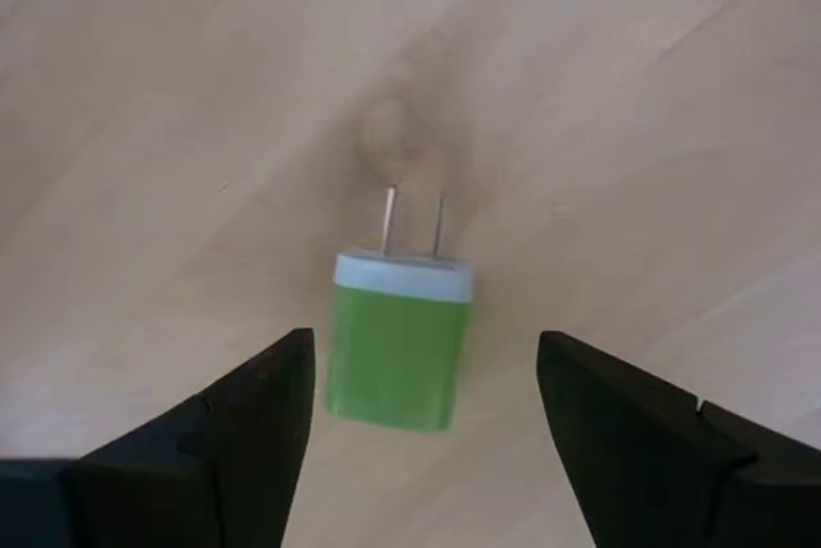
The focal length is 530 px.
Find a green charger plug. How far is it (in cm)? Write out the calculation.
Pixel: (402, 294)
Edges: (335, 297), (468, 319)
Span in the image = sqrt((468 - 335)**2 + (319 - 297)**2) = 135 px
Actual span ~ 3.1 cm
Depth = focal length * actual span / span in the image = 530 * 3.1 / 135 = 12.2 cm
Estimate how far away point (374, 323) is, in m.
0.121
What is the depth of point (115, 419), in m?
0.169
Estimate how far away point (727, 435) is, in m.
0.062
